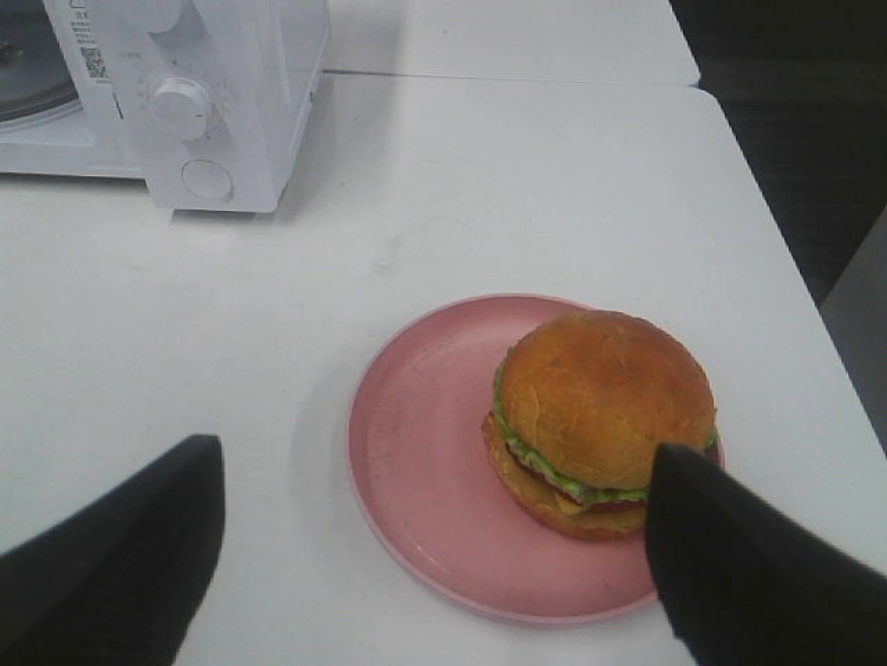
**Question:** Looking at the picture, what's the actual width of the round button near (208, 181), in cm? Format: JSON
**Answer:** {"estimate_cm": 3.5}

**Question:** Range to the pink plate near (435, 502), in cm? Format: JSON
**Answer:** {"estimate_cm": 37.5}

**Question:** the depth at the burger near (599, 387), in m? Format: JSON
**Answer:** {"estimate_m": 0.314}

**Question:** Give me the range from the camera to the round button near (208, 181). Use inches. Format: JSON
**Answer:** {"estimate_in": 19.9}

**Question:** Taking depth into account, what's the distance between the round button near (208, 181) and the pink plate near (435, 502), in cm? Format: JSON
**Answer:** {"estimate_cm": 29.0}

